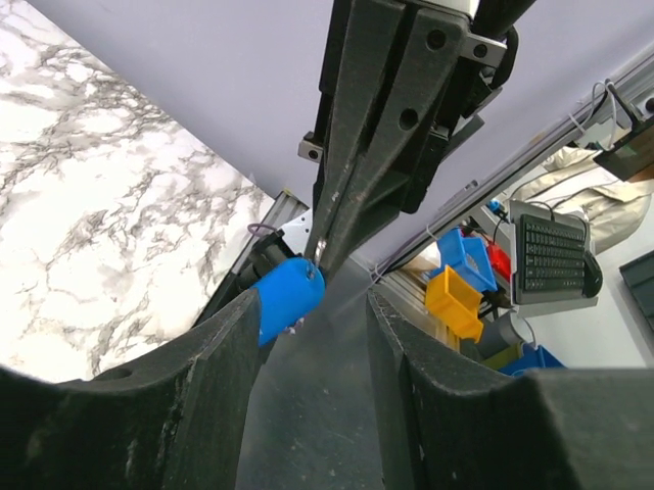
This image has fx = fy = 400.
<question>How deep is the blue tag near (289, 296) relative to the fingertips, in the gripper's pointing direction? I need it in cm.</question>
<answer>0.9</answer>
<question>How far to the left or right of where the gripper is pointing is the blue tag near (289, 296)? I need it in cm.</question>
<answer>left: 1.0</answer>
